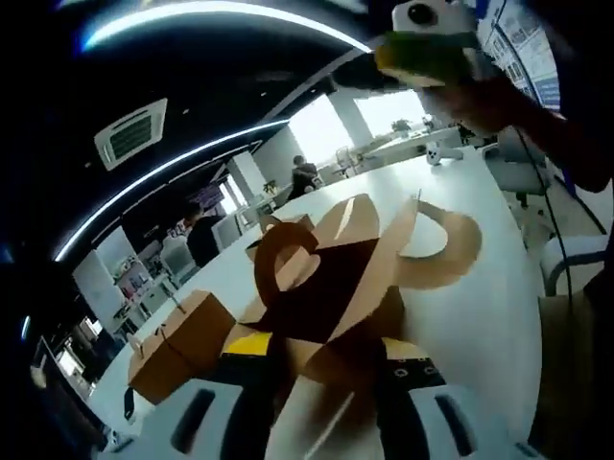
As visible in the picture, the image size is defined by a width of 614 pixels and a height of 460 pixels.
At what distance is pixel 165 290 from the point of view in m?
2.354

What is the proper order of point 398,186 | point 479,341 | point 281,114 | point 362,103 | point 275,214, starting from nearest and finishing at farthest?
point 479,341
point 398,186
point 275,214
point 362,103
point 281,114

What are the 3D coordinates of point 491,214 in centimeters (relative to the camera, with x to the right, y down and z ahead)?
(25.0, -4.7, 21.8)

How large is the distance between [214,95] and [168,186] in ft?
10.053

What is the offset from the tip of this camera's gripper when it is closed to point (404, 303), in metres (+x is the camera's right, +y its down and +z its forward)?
(0.087, 0.008, 0.064)

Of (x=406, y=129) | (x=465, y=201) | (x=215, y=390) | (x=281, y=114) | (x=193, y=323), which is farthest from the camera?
(x=281, y=114)

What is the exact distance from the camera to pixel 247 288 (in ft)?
1.359

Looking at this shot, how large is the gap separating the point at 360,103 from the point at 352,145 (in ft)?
3.417

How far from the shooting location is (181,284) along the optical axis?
7.114 feet

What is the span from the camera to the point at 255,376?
0.222 feet

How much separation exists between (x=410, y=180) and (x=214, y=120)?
3.734 m

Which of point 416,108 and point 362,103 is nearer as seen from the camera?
point 416,108

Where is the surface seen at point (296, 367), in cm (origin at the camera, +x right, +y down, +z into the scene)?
(-1.3, 6.4, 9.3)

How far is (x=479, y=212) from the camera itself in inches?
9.42

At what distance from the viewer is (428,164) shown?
59.1cm

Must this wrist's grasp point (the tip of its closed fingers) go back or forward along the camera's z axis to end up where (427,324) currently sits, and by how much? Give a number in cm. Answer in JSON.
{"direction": "forward", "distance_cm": 2.8}

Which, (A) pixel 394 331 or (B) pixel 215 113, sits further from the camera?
(B) pixel 215 113

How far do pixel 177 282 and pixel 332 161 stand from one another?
13.846 feet

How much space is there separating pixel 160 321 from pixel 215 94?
3074 mm

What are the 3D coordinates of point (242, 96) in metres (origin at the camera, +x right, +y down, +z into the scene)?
(-1.351, -2.555, 2.549)

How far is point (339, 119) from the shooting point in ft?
13.038

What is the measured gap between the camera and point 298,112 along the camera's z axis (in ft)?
14.194

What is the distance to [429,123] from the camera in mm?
1763

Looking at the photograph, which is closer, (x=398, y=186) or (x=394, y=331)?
(x=394, y=331)

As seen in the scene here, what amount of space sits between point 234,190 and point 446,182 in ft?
19.616

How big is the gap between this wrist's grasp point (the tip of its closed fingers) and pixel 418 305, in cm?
11.1

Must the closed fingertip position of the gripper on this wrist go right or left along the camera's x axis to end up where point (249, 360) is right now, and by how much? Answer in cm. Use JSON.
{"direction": "left", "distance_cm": 3.1}
